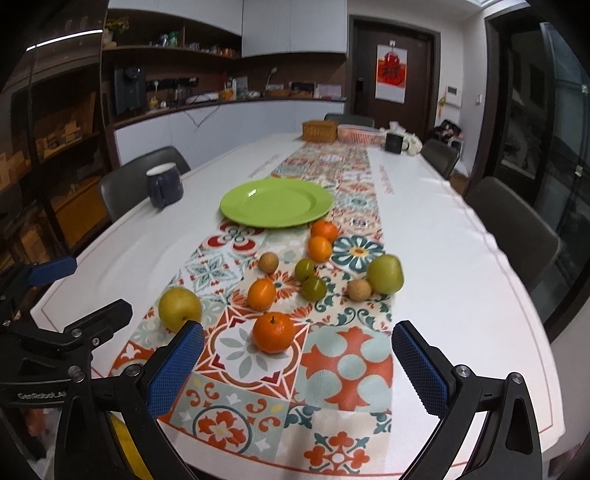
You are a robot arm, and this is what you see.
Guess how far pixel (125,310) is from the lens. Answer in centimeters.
11.0 cm
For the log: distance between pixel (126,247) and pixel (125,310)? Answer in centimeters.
32.0 cm
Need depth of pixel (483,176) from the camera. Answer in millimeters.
1434 mm
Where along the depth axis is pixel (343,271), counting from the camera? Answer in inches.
12.0 in
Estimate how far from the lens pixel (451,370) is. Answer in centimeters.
6.5 cm
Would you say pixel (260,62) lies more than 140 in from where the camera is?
no
